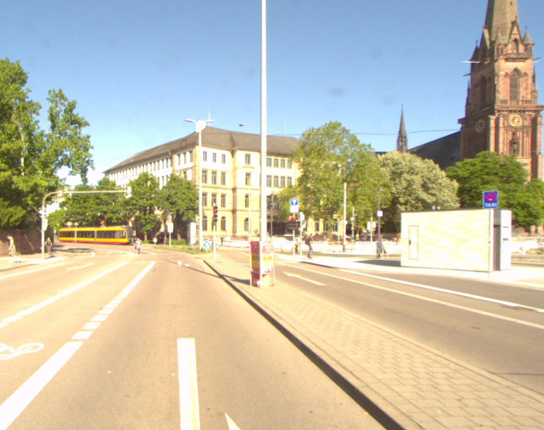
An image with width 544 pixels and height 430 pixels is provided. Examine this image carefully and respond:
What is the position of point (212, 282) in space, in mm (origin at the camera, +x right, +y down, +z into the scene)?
(-2252, 2439, 14160)

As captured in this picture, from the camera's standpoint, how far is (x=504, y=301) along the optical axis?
12.1 metres

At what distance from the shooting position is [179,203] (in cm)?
6523

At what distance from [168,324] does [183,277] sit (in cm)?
844

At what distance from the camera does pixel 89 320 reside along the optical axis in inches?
291

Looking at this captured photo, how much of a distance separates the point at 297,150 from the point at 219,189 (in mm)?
16577

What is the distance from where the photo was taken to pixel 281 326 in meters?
6.82

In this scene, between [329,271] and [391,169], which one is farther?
[391,169]

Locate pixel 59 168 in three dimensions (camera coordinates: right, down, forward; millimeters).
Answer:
(-19343, -4377, 32804)

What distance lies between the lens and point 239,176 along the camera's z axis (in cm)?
8103

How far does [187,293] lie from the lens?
36.6ft

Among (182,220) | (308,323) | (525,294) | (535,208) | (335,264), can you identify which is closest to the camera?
(308,323)

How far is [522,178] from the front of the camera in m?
92.1

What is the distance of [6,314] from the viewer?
776 cm

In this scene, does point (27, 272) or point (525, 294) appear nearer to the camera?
point (525, 294)

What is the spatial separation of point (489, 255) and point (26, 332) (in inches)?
749

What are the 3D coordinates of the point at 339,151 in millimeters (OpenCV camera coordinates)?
(9724, -10102, 69685)

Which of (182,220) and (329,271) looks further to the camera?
(182,220)

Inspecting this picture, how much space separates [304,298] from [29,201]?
27622 millimetres

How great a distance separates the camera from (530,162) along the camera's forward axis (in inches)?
3623

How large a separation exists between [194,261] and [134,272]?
299 inches

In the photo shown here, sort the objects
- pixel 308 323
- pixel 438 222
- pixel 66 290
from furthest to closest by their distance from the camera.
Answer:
pixel 438 222
pixel 66 290
pixel 308 323

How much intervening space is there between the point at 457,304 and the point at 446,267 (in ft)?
33.6
